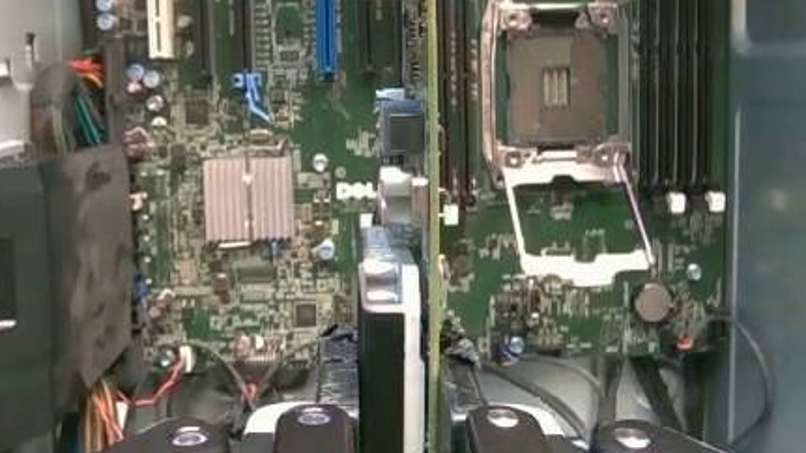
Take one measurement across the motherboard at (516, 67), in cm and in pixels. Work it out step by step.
Real size ≈ 30.4 cm
Opposite edges: (129, 107), (725, 46)
Size in pixels = √((725 − 129)² + (107 − 46)²) = 599 px
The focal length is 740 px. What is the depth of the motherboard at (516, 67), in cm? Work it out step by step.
Distance = focal length × real size ÷ size in pixels = 740 × 30.4 ÷ 599 = 37.6 cm
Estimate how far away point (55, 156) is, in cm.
27.7
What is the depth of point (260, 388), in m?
0.37
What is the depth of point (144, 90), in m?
0.36
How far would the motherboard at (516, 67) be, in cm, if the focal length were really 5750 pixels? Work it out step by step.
Distance = focal length × real size ÷ size in pixels = 5750 × 30.4 ÷ 599 = 291.8 cm
